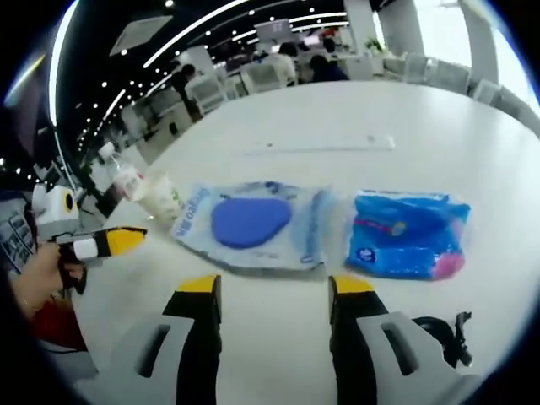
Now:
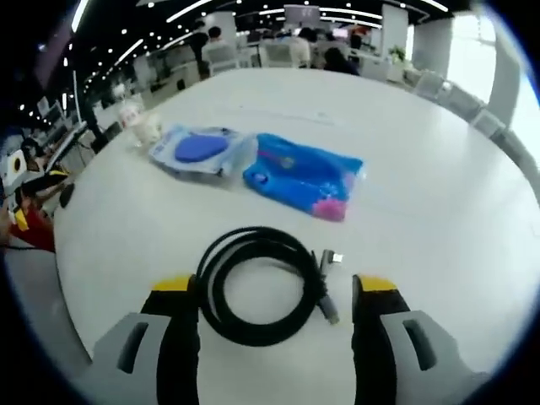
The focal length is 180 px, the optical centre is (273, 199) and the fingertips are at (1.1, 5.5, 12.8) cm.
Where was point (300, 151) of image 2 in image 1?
[408, 210]
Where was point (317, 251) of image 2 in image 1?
[451, 319]
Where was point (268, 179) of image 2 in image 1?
[375, 253]
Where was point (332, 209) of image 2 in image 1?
[451, 266]
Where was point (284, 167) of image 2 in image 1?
[394, 235]
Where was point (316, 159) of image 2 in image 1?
[427, 215]
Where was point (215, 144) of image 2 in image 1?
[274, 214]
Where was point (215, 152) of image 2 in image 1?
[279, 226]
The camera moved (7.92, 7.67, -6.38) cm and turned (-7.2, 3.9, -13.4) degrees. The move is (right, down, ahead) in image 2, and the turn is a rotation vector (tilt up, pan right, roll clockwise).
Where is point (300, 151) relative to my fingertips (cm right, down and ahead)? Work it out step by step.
Match in image 1: (408, 210)
Lens distortion: too large to triangulate
Depth by eye ≈ 20.0 cm
Right of the camera ≈ 3.1 cm
Down from the camera ≈ -5.5 cm
From the fingertips = (right, down, depth) - fingertips = (3.1, -5.5, 20.0) - (1.1, 5.5, 12.8) = (2.0, -11.0, 7.2) cm
Is that point where the fingertips would close? no
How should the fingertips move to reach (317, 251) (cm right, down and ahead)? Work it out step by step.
Match in image 1: (451, 319)
Lens distortion: too large to triangulate
Depth by eye ≈ 16.2 cm
Right of the camera ≈ 4.2 cm
Down from the camera ≈ 5.0 cm
From the fingertips = (right, down, depth) - fingertips = (4.2, 5.0, 16.2) - (1.1, 5.5, 12.8) = (3.1, -0.5, 3.4) cm
Is that point where the fingertips would close? no
